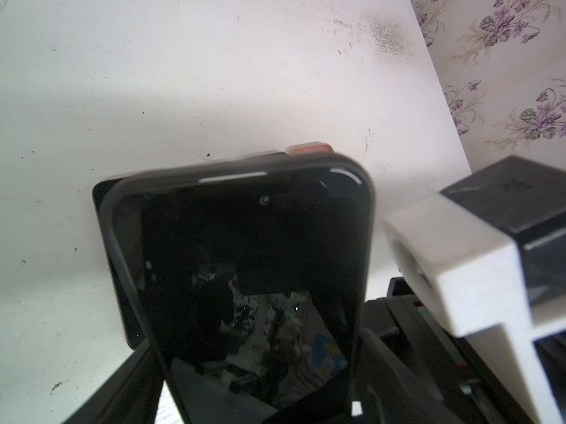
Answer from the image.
Operator: Estimate the distance between the camera and the surface at 111,78.
[A] 125 millimeters
[B] 66 millimeters
[C] 237 millimeters
[D] 449 millimeters
Robot: C
Operator: hey which is further back, the surface at 222,30 or the white table near 184,92
[A] the surface at 222,30
[B] the white table near 184,92
Robot: A
Operator: Find the distance between the surface at 160,373 and the camera.
[A] 199 millimeters
[B] 307 millimeters
[C] 129 millimeters
[D] 84 millimeters
Robot: D
